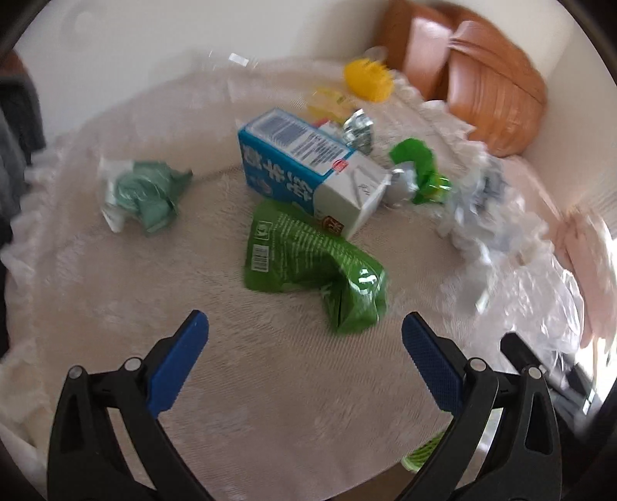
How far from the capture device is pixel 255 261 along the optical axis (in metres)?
0.167

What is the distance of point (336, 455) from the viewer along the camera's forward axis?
0.417 feet

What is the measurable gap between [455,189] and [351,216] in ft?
0.424

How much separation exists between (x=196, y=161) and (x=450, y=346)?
251mm

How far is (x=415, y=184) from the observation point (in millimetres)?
184

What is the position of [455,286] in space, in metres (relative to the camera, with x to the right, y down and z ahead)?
(0.145, 0.034, 0.194)

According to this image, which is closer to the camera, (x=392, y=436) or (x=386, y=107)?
(x=392, y=436)

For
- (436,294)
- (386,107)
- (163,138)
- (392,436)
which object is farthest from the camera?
(386,107)

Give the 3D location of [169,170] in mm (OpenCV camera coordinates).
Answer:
(-119, -72, 177)

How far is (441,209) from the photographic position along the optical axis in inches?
9.00

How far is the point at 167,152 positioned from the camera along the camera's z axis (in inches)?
8.40

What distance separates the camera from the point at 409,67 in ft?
1.094

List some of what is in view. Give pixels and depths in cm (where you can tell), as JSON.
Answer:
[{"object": "lace-covered table", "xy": [116, 301]}, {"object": "crumpled green wrapper", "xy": [147, 193], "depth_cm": 15.4}, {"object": "green snack bag", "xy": [309, 262], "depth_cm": 15.5}]

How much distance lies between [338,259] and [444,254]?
0.419 feet

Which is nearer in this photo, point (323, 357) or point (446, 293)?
point (323, 357)

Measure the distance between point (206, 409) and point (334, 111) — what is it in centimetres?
29.6

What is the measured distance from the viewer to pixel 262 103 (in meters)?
0.262

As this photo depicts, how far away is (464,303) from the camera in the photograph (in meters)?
0.188
